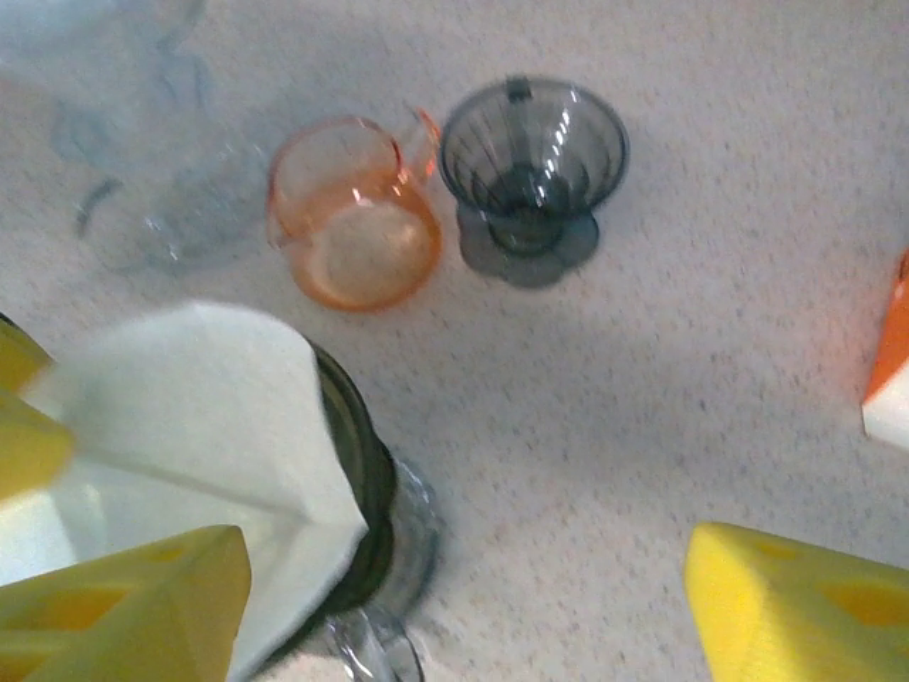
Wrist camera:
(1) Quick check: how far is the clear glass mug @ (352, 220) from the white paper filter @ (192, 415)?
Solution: 24.9cm
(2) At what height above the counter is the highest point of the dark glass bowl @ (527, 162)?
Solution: 8.1cm
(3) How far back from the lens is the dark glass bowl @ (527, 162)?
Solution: 35.5cm
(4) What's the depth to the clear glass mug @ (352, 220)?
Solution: 39.7cm
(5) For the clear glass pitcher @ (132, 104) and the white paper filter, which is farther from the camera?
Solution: the clear glass pitcher
